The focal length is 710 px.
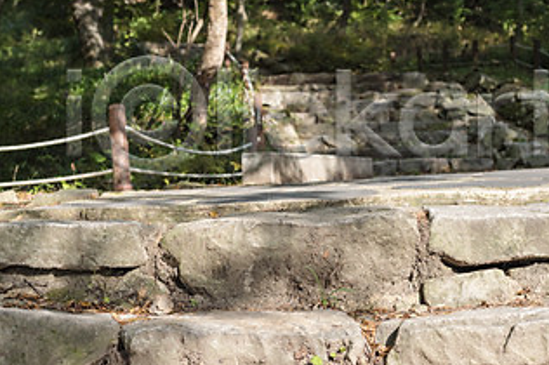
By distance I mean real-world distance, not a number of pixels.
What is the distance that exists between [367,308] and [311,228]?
0.42 m

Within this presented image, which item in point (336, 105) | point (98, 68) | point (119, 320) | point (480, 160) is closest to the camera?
point (119, 320)

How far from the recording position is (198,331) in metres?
2.78

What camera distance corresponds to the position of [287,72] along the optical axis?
1479cm

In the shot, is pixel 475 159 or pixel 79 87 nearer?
pixel 475 159

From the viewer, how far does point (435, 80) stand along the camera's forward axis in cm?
1345

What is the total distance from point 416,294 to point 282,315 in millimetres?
618

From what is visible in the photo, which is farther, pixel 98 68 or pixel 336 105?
pixel 98 68

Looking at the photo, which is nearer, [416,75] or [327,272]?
[327,272]

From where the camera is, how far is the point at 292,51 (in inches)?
604

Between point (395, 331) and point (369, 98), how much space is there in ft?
31.3

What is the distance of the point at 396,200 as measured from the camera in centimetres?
345

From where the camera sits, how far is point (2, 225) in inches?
131

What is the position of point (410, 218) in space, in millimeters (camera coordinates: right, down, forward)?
(606, 156, 3155)

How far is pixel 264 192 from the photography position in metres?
4.72

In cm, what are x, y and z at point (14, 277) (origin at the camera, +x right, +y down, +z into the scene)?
(-115, 41, 329)

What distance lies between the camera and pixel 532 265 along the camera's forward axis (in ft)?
10.4

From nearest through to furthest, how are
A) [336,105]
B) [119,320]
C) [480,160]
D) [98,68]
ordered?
[119,320], [480,160], [336,105], [98,68]

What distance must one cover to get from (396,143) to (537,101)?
2243 millimetres

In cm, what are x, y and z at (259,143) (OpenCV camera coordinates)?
(-18, -49, 882)

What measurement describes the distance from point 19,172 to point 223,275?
27.9 ft

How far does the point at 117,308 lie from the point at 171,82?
31.7 ft

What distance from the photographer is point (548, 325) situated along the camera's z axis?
106 inches
